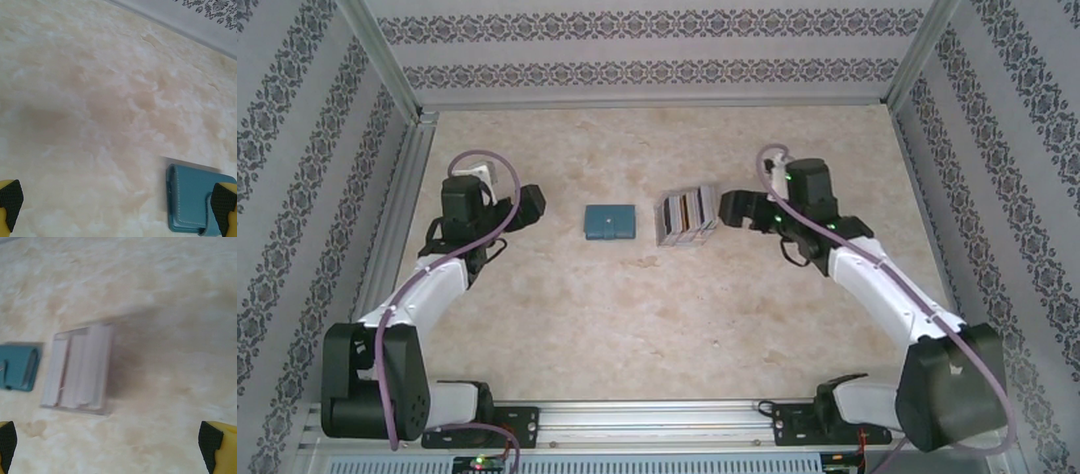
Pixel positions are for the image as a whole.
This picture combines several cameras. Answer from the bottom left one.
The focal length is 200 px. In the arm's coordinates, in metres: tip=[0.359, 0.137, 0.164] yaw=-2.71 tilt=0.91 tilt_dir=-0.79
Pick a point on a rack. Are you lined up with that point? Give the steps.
Rack: pixel (79, 370)
Where the gripper would land, going straight down: (160, 432)
Error right in the image ≈ -0.066 m
Error up in the image ≈ 0.063 m
Image right, in the arm's axes = (cos(yaw), sin(yaw)) = (cos(-2.71), sin(-2.71)) = (-0.908, -0.418)
Image up, in the arm's axes = (-sin(yaw), cos(yaw)) = (0.418, -0.908)
Move = error right × image right + error up × image up = -0.066 × (-0.908, -0.418) + 0.063 × (0.418, -0.908) = (0.086, -0.030) m
New position = tip + move = (0.359, 0.137) + (0.086, -0.030) = (0.445, 0.107) m
Length of the move = √(0.086² + (-0.030)²) = 0.091 m
Lined up (within 0.02 m)? 0.091 ≥ 0.02, so no
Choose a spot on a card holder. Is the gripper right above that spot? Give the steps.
Card holder: pixel (12, 367)
Where the gripper would land, going straight down: (160, 432)
Error right in the image ≈ -0.224 m
Error up in the image ≈ 0.102 m
Image right, in the arm's axes = (cos(yaw), sin(yaw)) = (cos(-2.71), sin(-2.71)) = (-0.908, -0.418)
Image up, in the arm's axes = (-sin(yaw), cos(yaw)) = (0.418, -0.908)
Move = error right × image right + error up × image up = -0.224 × (-0.908, -0.418) + 0.102 × (0.418, -0.908) = (0.246, 0.001) m
New position = tip + move = (0.359, 0.137) + (0.246, 0.001) = (0.605, 0.138) m
Length of the move = √(0.246² + 0.001²) = 0.246 m
Lined up (within 0.02 m)? 0.246 ≥ 0.02, so no
